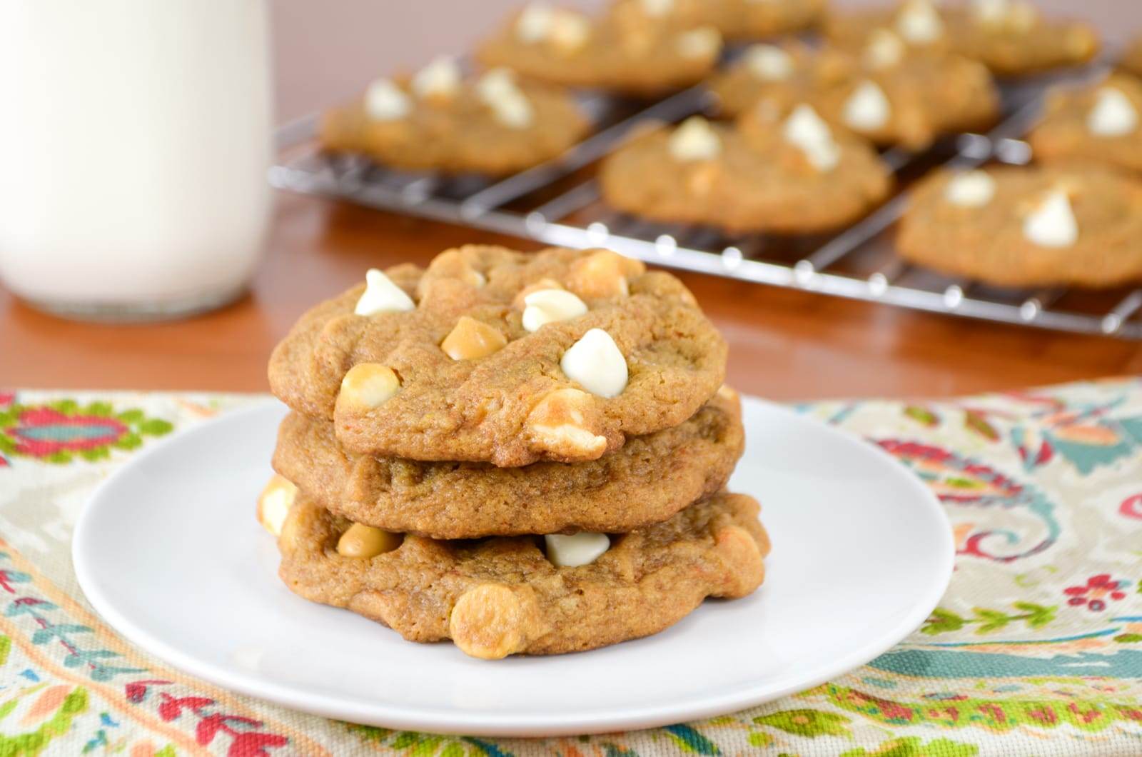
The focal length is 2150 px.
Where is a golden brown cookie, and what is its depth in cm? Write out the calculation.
Location: (524, 579)
Edges: (288, 582), (764, 572)
Size in pixels = sqrt((764 - 288)**2 + (582 - 572)**2) = 476 px
Physical size ~ 8.6 cm
Distance from the camera = focal length * physical size / size in pixels = 2150 * 8.6 / 476 = 38.8 cm
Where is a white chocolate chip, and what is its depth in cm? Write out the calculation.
Location: (597, 363)
Edges: (576, 342), (622, 393)
Size in pixels = sqrt((622 - 576)**2 + (393 - 342)**2) = 69 px
Physical size ~ 1.2 cm
Distance from the camera = focal length * physical size / size in pixels = 2150 * 1.2 / 69 = 37.4 cm
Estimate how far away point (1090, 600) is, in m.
0.434
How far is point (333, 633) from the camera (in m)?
0.381
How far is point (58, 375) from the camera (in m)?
0.570
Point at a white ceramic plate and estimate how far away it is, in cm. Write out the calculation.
Location: (368, 673)
Edges: (87, 591), (943, 585)
Size in pixels = sqrt((943 - 87)**2 + (591 - 585)**2) = 856 px
Physical size ~ 15.5 cm
Distance from the camera = focal length * physical size / size in pixels = 2150 * 15.5 / 856 = 38.9 cm
